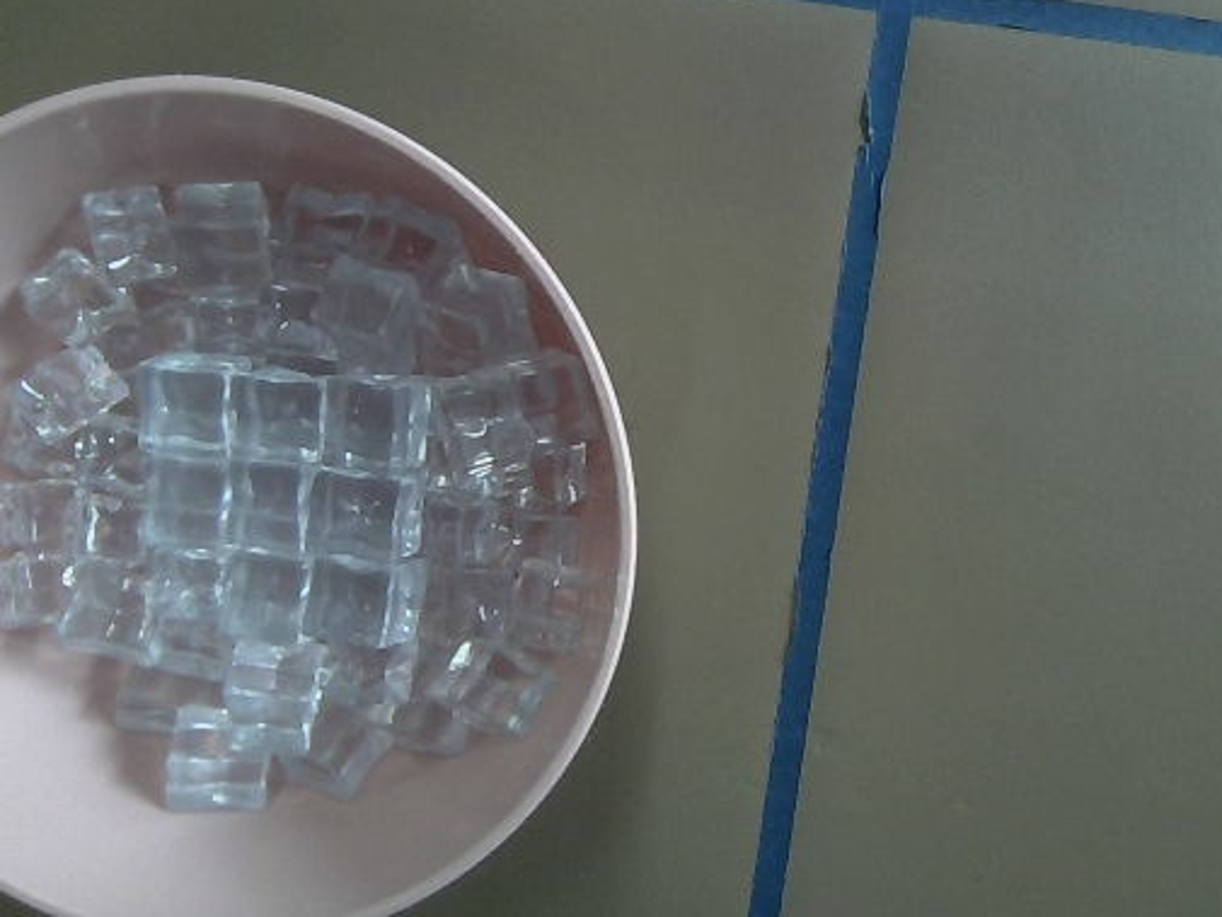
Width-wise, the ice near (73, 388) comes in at 2.8 cm.
